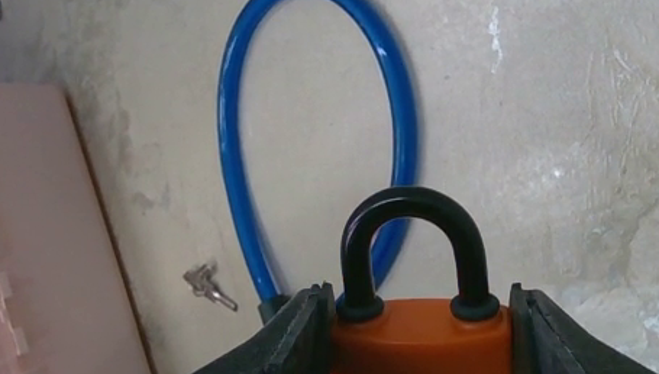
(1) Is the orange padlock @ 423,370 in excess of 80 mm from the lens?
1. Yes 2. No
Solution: 1
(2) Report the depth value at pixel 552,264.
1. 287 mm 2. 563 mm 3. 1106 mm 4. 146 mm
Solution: 1
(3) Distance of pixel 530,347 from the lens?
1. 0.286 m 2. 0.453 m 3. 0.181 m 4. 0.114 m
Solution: 4
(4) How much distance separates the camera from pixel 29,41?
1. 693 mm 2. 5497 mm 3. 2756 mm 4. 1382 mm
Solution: 1
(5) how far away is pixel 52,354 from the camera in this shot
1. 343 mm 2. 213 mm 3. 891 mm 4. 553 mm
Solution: 4
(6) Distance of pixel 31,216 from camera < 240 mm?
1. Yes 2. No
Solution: 2
